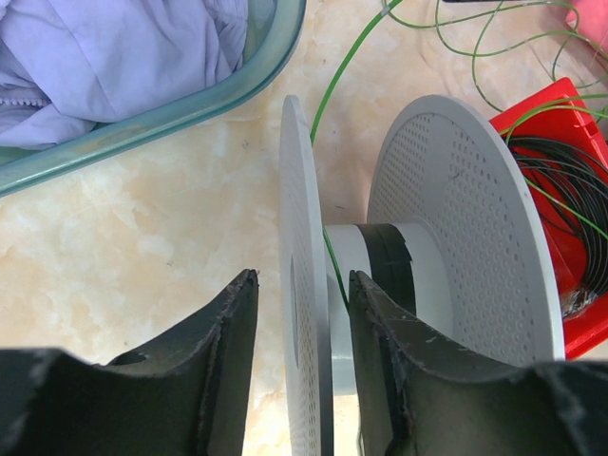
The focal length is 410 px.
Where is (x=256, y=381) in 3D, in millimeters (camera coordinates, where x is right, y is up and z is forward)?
(-34, -111, 295)

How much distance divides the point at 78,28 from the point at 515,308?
0.845ft

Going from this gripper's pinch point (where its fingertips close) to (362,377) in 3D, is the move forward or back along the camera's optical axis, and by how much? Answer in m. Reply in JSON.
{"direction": "back", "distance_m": 0.044}

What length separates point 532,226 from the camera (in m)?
0.117

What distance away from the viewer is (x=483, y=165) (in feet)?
0.463

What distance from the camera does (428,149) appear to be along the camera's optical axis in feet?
0.592

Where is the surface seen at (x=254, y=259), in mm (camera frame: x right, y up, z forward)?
(-36, -23, 298)

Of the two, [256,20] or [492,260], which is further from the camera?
[256,20]

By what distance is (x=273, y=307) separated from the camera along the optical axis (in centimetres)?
29.9

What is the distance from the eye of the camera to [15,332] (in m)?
0.280

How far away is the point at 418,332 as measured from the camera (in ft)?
0.292

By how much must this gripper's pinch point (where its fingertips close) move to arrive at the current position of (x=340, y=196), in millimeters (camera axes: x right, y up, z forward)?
(28, 43, 157)

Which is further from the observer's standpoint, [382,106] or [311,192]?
[382,106]

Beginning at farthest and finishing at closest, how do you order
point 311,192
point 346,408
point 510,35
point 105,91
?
1. point 510,35
2. point 346,408
3. point 105,91
4. point 311,192

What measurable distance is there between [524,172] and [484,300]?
0.194 metres

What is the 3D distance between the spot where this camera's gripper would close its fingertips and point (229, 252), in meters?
0.157

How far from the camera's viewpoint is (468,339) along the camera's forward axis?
0.499ft

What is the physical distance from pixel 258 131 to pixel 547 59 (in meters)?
0.240

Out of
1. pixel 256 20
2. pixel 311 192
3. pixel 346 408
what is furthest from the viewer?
pixel 346 408

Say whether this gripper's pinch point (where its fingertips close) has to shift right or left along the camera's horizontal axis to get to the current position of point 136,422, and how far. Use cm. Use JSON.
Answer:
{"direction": "left", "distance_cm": 2.0}

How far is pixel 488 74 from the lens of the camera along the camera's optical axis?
12.67 inches

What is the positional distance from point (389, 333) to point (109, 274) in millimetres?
253

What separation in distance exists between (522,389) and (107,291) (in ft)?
0.978

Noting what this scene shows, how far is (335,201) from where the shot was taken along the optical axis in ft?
1.004

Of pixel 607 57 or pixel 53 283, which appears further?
pixel 607 57

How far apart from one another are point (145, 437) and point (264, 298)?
249mm

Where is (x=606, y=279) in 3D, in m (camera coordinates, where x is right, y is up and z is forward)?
(0.203, -0.035, 0.273)
